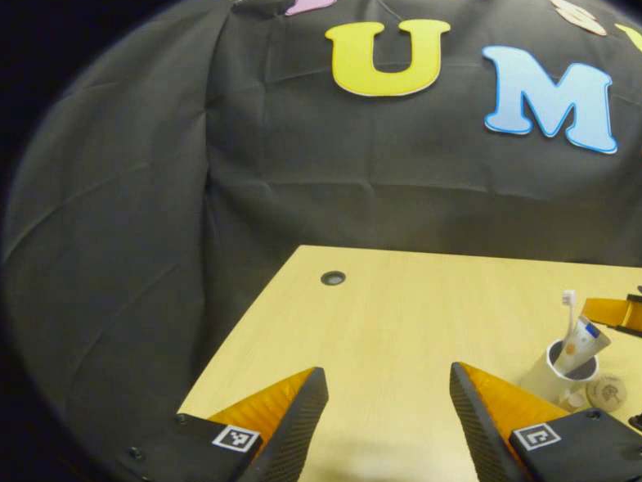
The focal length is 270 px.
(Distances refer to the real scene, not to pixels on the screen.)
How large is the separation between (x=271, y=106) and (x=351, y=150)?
0.320m

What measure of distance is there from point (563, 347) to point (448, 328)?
0.742 ft

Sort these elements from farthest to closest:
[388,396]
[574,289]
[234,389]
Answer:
[574,289], [234,389], [388,396]

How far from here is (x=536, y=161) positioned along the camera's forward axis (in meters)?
0.497

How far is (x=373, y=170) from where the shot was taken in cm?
69.3

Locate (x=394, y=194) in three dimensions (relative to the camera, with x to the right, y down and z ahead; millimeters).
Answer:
(201, -151, 697)

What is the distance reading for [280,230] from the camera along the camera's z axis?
0.877 m

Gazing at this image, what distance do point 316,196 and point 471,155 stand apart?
46.9 cm

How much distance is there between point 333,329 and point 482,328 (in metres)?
0.285

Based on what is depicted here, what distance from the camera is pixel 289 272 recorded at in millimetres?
699

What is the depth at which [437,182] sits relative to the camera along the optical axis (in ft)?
2.097

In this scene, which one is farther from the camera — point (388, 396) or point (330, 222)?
point (330, 222)

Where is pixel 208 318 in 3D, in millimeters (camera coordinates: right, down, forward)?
(-454, 318, 900)

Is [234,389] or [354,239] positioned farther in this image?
[354,239]

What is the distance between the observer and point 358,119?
650mm

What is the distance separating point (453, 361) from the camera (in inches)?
13.07

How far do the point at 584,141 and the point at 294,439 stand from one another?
90.1 centimetres

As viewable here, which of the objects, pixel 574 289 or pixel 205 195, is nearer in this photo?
pixel 574 289

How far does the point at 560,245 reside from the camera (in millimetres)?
540

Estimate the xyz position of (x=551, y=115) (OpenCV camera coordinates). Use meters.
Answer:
(0.584, -0.426, 0.417)

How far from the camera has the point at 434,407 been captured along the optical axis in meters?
0.263

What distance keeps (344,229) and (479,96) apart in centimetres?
60.1

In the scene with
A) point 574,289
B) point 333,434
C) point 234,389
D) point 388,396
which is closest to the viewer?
point 333,434
